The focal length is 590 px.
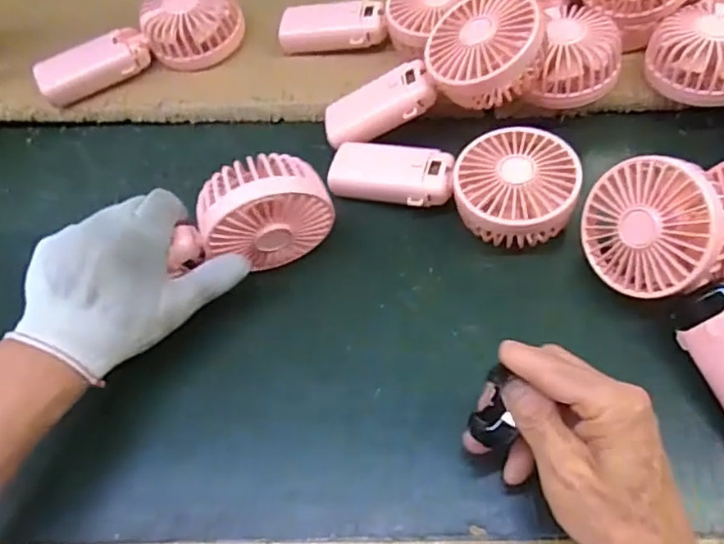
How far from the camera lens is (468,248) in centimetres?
42.8

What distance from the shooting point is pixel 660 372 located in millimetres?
362

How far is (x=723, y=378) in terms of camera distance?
332mm

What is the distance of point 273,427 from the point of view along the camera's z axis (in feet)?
1.276

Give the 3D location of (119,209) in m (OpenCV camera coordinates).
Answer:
(-0.155, -0.040, 0.385)

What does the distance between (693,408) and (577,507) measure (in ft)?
0.443

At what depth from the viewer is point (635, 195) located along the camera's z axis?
36.3cm

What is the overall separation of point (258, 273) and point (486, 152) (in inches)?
7.42

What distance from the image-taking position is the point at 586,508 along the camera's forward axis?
0.873ft

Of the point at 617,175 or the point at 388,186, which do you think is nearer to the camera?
the point at 617,175

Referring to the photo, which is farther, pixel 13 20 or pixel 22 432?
pixel 13 20

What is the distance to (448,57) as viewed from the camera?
425 mm

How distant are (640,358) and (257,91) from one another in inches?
14.77

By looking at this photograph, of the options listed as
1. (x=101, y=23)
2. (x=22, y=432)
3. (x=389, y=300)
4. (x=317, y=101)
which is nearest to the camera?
(x=22, y=432)

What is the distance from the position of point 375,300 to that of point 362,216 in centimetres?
7.3

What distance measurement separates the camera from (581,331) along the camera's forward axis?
38.5cm

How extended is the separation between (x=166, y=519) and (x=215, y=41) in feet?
1.253

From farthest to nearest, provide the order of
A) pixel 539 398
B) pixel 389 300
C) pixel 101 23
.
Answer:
pixel 101 23 > pixel 389 300 > pixel 539 398

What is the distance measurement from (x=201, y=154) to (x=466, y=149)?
23.5 cm

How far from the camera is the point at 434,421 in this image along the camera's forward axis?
0.372 metres

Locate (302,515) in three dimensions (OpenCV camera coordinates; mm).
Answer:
(-35, 143, 357)

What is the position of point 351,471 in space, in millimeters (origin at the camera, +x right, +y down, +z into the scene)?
(-6, 121, 365)
